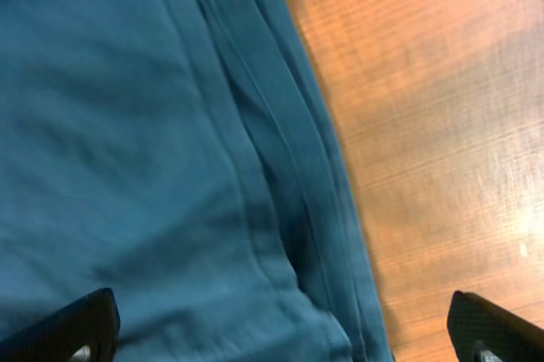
> Which way is the fabric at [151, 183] from the hand, and how far along each of the hand's axes?
6.4 cm to the left, 0.5 cm up and 7.0 cm forward.
